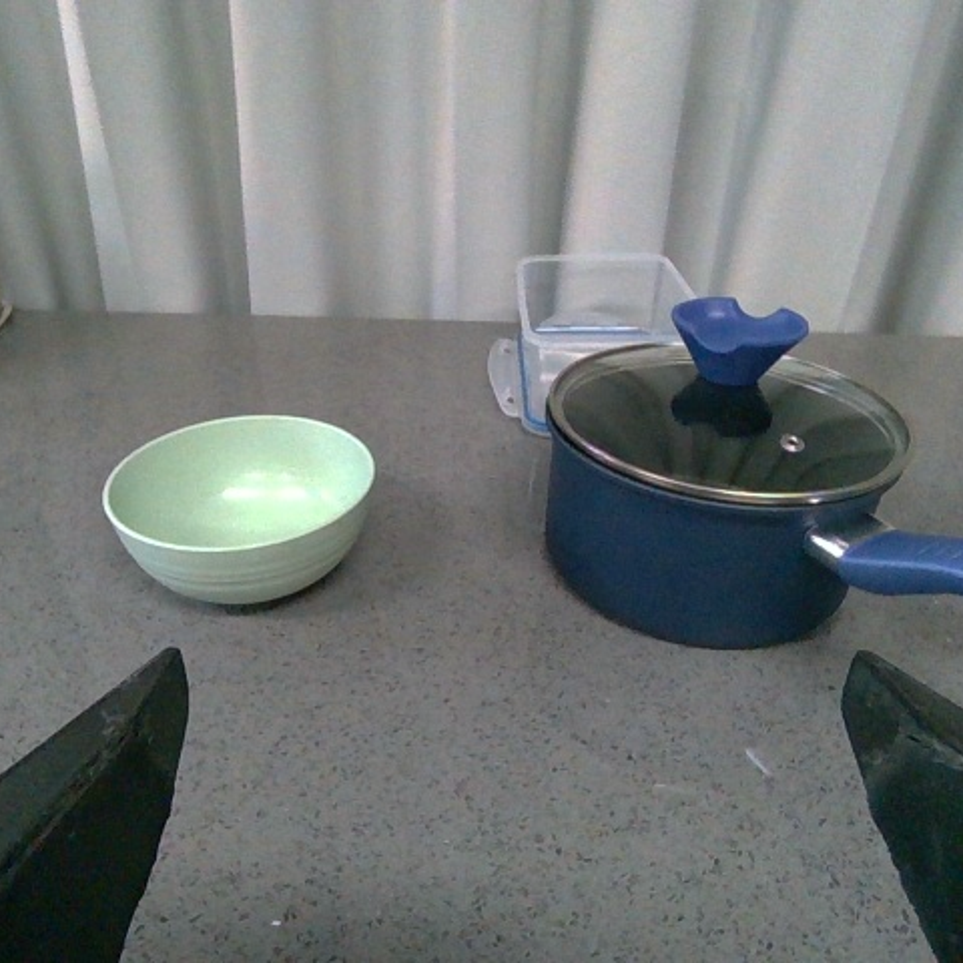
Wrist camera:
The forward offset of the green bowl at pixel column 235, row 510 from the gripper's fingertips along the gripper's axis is 31.6 cm.
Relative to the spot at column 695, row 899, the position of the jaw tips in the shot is higher.
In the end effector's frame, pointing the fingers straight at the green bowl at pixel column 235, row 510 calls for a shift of 12.3 cm left and 17.0 cm down.
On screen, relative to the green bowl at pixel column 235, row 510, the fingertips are lower.
